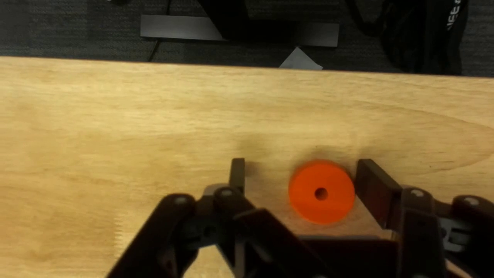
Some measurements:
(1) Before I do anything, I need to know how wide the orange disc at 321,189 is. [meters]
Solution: 0.037 m
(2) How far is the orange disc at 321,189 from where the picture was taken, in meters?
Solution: 0.164 m
